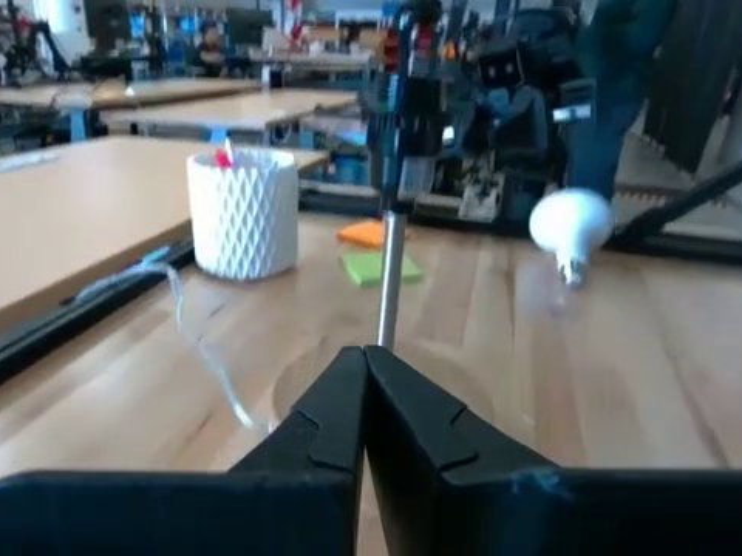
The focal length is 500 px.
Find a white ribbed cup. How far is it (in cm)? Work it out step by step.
Location: (241, 195)
Endpoints: (192, 218), (297, 212)
Size in pixels = √((297 - 192)² + (218 - 212)²) = 105 px
Actual size ≈ 11.3 cm
Depth = focal length × actual size / size in pixels = 500 × 11.3 / 105 = 53.8 cm
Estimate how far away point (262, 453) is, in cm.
6.1
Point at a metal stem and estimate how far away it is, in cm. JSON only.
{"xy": [396, 221], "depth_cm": 26.2}
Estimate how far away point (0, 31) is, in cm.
324.4
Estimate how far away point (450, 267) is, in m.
0.591
